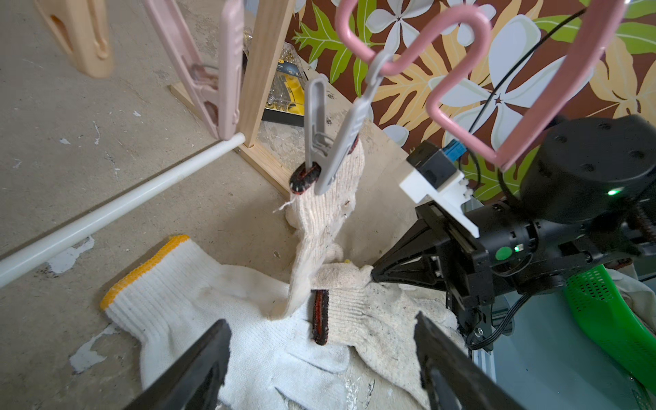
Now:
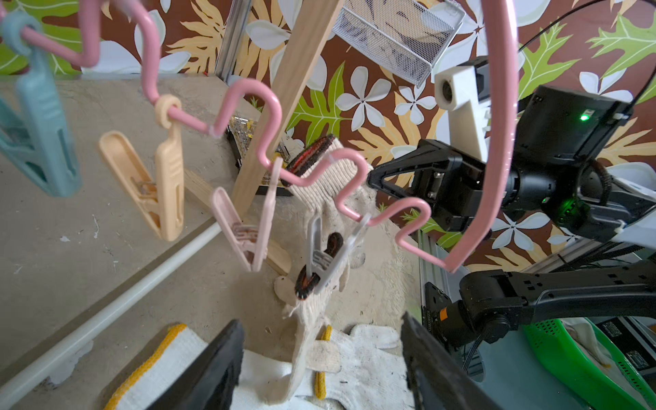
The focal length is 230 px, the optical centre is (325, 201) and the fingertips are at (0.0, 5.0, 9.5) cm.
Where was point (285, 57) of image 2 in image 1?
out of view
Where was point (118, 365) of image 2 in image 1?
[118, 265]
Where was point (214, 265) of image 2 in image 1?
[221, 186]
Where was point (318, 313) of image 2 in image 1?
[324, 226]
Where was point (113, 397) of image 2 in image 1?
[111, 290]
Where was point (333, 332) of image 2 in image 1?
[346, 260]
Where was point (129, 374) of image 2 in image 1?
[127, 273]
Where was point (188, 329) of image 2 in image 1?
[191, 241]
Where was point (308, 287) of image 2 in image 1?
[306, 179]
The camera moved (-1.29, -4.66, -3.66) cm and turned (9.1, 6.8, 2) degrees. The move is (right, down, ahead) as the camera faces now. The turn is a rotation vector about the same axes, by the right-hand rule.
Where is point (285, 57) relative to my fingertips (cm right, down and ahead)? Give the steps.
In image 1: out of view, so can't triangulate
Estimated depth ≈ 20.7 cm
Right of the camera ≈ -3.6 cm
Down from the camera ≈ -12.2 cm
Offset = (right, down, depth) − fingertips = (-3.6, -12.2, 20.7) − (0.0, 5.0, 9.5) = (-3.6, -17.2, 11.2) cm
If I closed now, would that point be between the fingertips? no
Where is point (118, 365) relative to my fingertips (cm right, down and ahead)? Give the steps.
In image 1: (118, 265)
Lens distortion: small
Without the rotation = (118, 265) rotated by (-9.1, -6.8, -2) degrees = (49, 328)
Disparity in x = 49 − 118 = -69 px
Pixels from centre = 49 − 325 = -276 px
Depth = (focal length × move right − pixels from centre × move ahead) ÷ disparity = (230 × (-1.29) − (-276) × (-3.66)) ÷ (-69) = (-296.7 − 1010.16) ÷ (-69) = -1306.86 ÷ (-69) = 18.9 cm
Right of the camera ≈ -17.1 cm
Down from the camera ≈ 12.6 cm
Offset = (right, down, depth) − fingertips = (-17.1, 12.6, 18.9) − (0.0, 5.0, 9.5) = (-17.1, 7.6, 9.4) cm
If I closed now, would that point be between the fingertips? no
